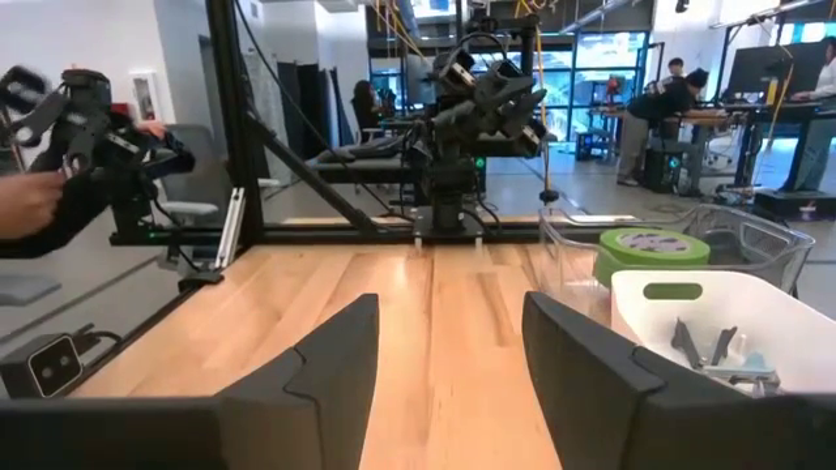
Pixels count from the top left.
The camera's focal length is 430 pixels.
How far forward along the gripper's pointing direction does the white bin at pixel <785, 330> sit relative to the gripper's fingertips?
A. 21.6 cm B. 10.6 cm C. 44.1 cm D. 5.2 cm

A

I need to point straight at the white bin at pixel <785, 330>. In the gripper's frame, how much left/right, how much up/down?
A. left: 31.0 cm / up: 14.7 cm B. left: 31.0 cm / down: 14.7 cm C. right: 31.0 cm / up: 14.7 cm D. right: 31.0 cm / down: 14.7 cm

D

